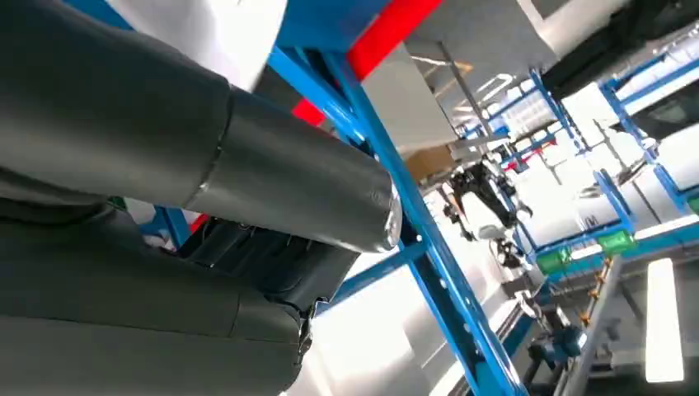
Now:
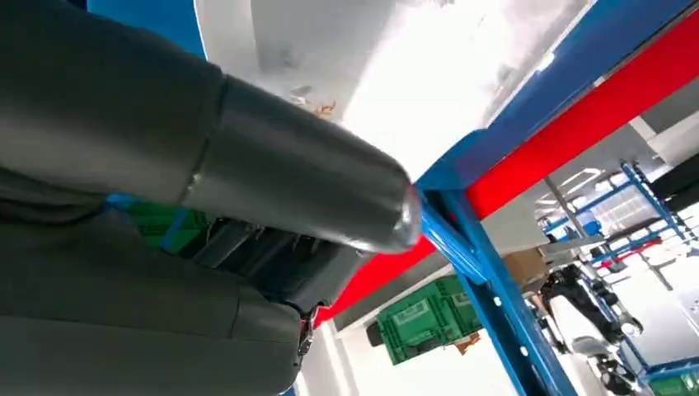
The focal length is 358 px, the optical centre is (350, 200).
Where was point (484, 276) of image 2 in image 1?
[362, 133]
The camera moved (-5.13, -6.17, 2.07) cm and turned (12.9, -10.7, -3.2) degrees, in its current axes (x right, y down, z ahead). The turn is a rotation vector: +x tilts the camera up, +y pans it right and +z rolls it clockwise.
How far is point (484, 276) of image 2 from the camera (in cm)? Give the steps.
In image 1: (362, 133)
Lens distortion: small
Corrected for the turn = (362, 133) rotated by (-12.9, 10.7, 3.2) degrees = (431, 217)
Disparity in y = 217 - 276 = -59 px
Pixels from centre = 217 - 200 = 17 px
Depth = (focal length * move down - pixels from centre * move ahead) / disparity = (358 * (-6.17) - 17 * 2.07) / (-59) = (-2208.86 - 35.19) / (-59) = -2244.05 / (-59) = 38.0 cm
